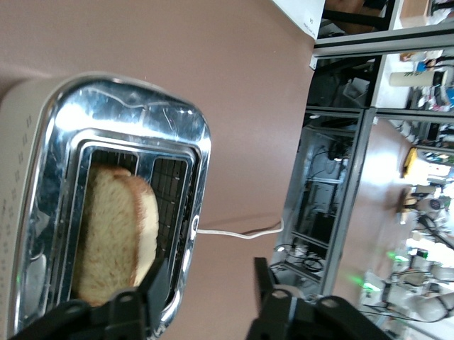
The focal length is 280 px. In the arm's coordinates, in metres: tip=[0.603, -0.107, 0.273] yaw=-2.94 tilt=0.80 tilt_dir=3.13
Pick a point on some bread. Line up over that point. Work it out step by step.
Bread: pixel (115, 254)
Going straight down, the gripper lands at: (158, 237)
Offset right in the image ≈ -0.026 m
Offset up in the image ≈ -0.009 m
Image right, in the arm's axes = (cos(yaw), sin(yaw)) = (cos(-2.94), sin(-2.94)) = (-0.980, -0.200)
Image up, in the arm's axes = (-sin(yaw), cos(yaw)) = (0.200, -0.980)
Move = offset right × image right + offset up × image up = -0.026 × (-0.980, -0.200) + (-0.009) × (0.200, -0.980) = (0.024, 0.014) m
Target = tip + move = (0.603, -0.107) + (0.024, 0.014) = (0.627, -0.093) m
Length of the move = √(0.024² + 0.014²) = 0.028 m
Lined up to begin with (within 0.02 m)? 0.028 ≥ 0.02, so no
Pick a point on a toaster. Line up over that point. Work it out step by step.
Toaster: pixel (64, 125)
Going straight down, the gripper lands at: (158, 237)
Offset right in the image ≈ -0.041 m
Offset up in the image ≈ 0.084 m
Image right, in the arm's axes = (cos(yaw), sin(yaw)) = (cos(-2.94), sin(-2.94)) = (-0.980, -0.200)
Image up, in the arm's axes = (-sin(yaw), cos(yaw)) = (0.200, -0.980)
Move = offset right × image right + offset up × image up = -0.041 × (-0.980, -0.200) + 0.084 × (0.200, -0.980) = (0.057, -0.074) m
Target = tip + move = (0.603, -0.107) + (0.057, -0.074) = (0.660, -0.181) m
Length of the move = √(0.057² + (-0.074)²) = 0.093 m
Lined up to begin with (within 0.02 m)? 0.093 ≥ 0.02, so no
